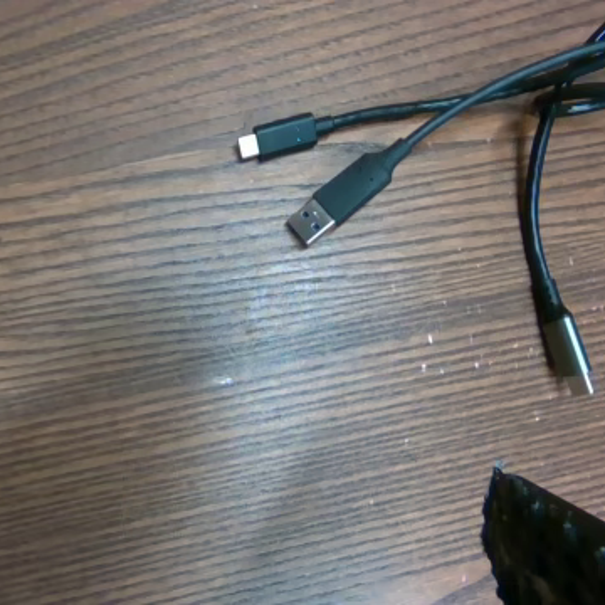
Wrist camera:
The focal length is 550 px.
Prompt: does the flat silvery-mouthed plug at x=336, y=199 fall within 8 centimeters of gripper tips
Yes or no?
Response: No

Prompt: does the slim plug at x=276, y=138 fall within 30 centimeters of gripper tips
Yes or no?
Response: Yes

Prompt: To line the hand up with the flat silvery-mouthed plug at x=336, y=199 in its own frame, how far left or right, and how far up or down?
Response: Right by 3.9 centimeters, then up by 2.0 centimeters

